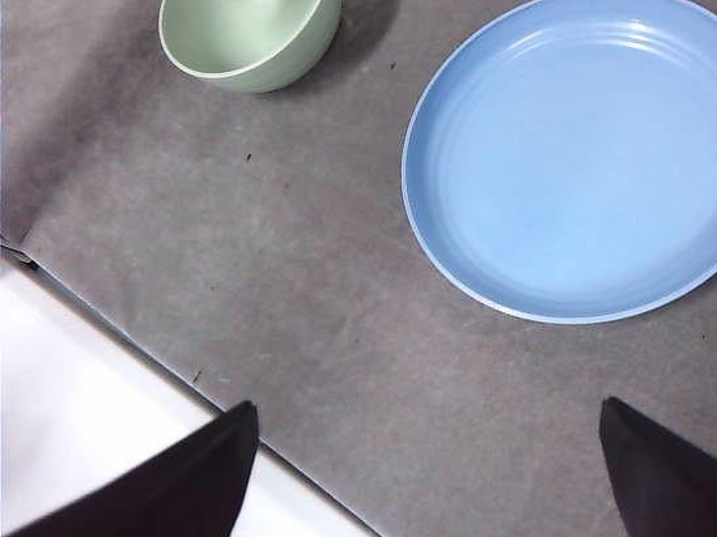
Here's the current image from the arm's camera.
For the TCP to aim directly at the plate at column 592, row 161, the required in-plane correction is 9.2 cm right and 1.2 cm up.
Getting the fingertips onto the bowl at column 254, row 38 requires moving 13.5 cm left, 7.9 cm up and 38.9 cm forward.
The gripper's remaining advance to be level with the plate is 23.3 cm.
